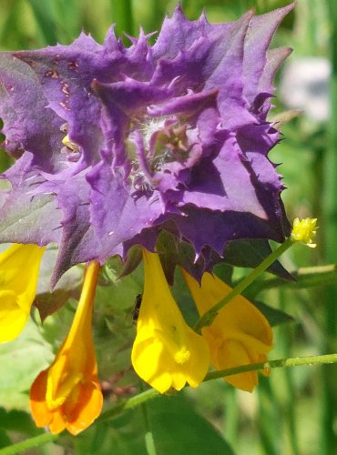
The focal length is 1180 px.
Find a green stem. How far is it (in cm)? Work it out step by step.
Location: (242, 285)
Opposite edges: (194, 329), (291, 239)
Apparent size = sqrt((291 - 194)^2 + (329 - 239)^2) = 132 px
Actual size: about 1.3 cm
Depth = focal length * actual size / apparent size = 1180 * 1.3 / 132 = 11.6 cm
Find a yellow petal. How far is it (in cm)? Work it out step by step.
Location: (166, 337)
Opposite edges: (144, 249), (178, 389)
Apparent size = sqrt((178 - 144)^2 + (389 - 249)^2) = 144 px
Actual size: about 1.4 cm
Depth = focal length * actual size / apparent size = 1180 * 1.4 / 144 = 11.5 cm
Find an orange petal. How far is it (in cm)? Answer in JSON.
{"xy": [40, 400], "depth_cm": 11.7}
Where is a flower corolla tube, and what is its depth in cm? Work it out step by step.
Location: (72, 374)
Opposite edges: (57, 432), (96, 261)
Apparent size = sqrt((96 - 57)^2 + (432 - 261)^2) = 175 px
Actual size: about 1.7 cm
Depth = focal length * actual size / apparent size = 1180 * 1.7 / 175 = 11.5 cm
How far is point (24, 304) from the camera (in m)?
0.12
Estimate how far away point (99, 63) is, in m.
0.10
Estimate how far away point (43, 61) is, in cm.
10.5
